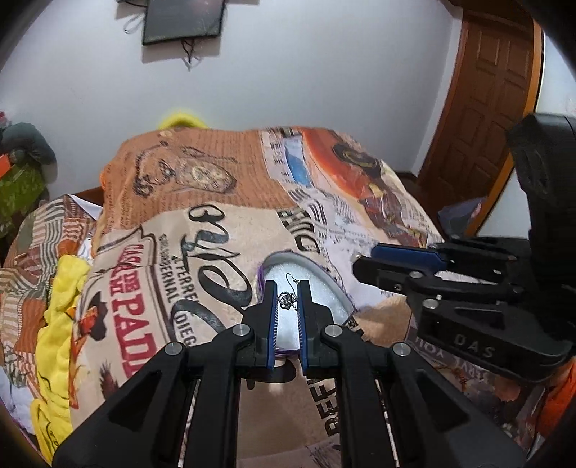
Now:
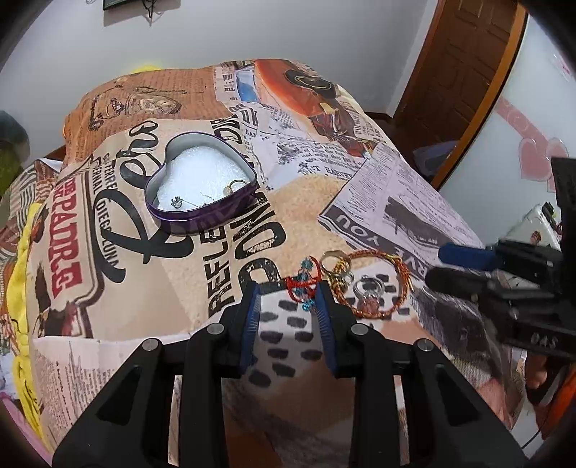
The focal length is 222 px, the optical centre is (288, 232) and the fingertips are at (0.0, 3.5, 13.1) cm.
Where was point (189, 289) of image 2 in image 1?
[300, 412]
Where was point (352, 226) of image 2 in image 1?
[425, 344]
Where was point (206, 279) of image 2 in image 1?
[314, 401]
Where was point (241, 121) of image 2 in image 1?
[314, 221]
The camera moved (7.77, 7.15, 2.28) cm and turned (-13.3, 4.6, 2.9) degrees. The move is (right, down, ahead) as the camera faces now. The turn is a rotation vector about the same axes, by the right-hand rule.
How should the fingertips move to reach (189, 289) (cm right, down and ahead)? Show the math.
In image 1: (300, 412)
Lens distortion: too large to triangulate
Depth ≈ 14.9 cm
Right of the camera ≈ -7.3 cm
Down from the camera ≈ 4.3 cm
From the fingertips = (right, down, depth) - fingertips = (-7.3, 4.3, 14.9) - (0.0, 3.5, 13.1) = (-7.3, 0.8, 1.8) cm
Would the fingertips close on that exact spot? no
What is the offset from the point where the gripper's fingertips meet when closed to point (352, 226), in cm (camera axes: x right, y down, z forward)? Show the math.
In image 1: (425, 344)
Lens distortion: too large to triangulate
Depth ≈ 19.0 cm
Right of the camera = (x - centre x) · depth / focal length = (352 - 288) · 19.0 / 222 = 5.5 cm
Down from the camera = (y - centre y) · depth / focal length = (226 - 232) · 19.0 / 222 = -0.5 cm
From the fingertips = (right, down, depth) - fingertips = (5.5, -0.5, 19.0) - (0.0, 3.5, 13.1) = (5.5, -4.0, 5.9) cm
Would the fingertips close on that exact spot? no
